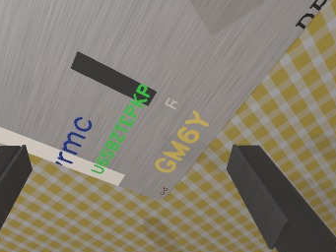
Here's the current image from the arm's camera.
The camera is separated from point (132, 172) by 206 millimeters.
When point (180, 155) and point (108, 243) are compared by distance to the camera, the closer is point (180, 155).
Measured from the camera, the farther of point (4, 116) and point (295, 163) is point (295, 163).
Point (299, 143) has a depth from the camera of 223 millimeters.
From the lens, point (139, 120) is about 183 millimeters away.
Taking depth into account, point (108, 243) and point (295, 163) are 205 millimeters apart.
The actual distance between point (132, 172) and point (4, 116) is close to 113 millimeters.
